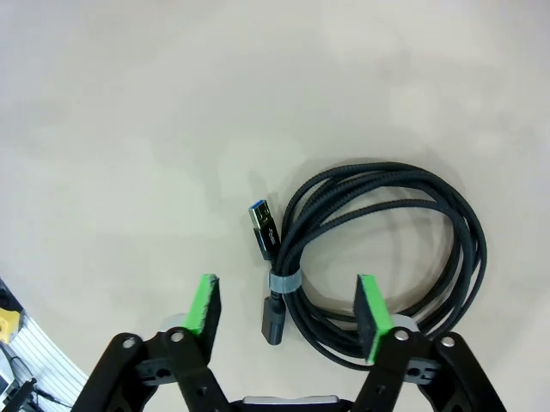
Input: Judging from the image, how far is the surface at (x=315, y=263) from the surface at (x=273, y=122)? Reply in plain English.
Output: Roughly 8.8 cm in a straight line.
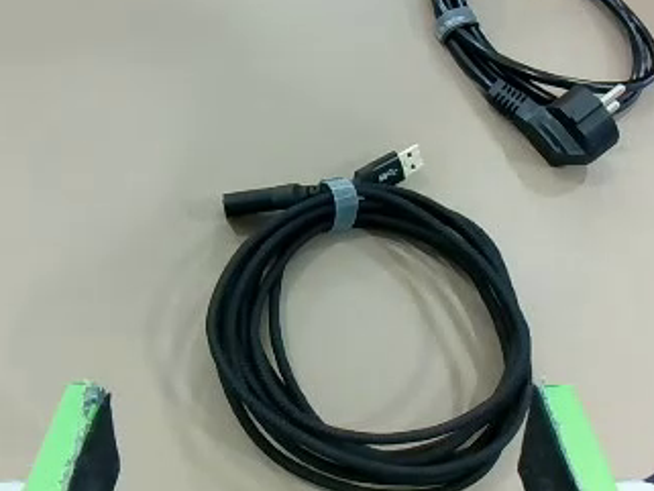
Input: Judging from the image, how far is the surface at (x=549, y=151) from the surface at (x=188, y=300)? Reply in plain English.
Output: Roughly 19.4 cm in a straight line.
